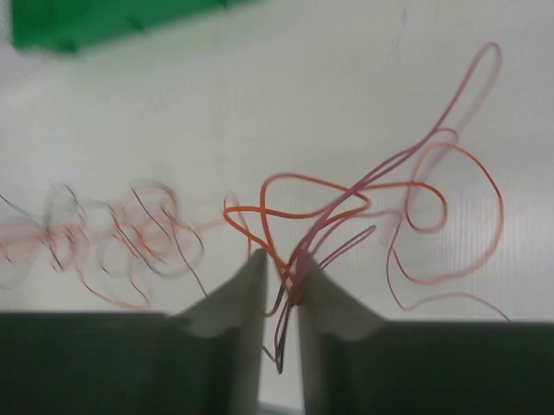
Operator: Is pixel x=199, y=146 or is pixel x=241, y=365 the farther one from the camera?
Robot: Pixel x=199, y=146 is deeper.
Operator: Quick one: depth of pixel x=522, y=288 (cm)?
Robot: 31.0 centimeters.
Operator: I need to know: is pixel x=138, y=6 over 20 centimeters from the camera? Reply YES or NO.
Robot: YES
Operator: Along the viewing direction, how far away is pixel x=128, y=227 (cm)?
Robot: 48.7 centimeters from the camera.
Operator: does the camera sit more than 60 centimeters from pixel x=378, y=202
Reply YES or NO.
Robot: NO
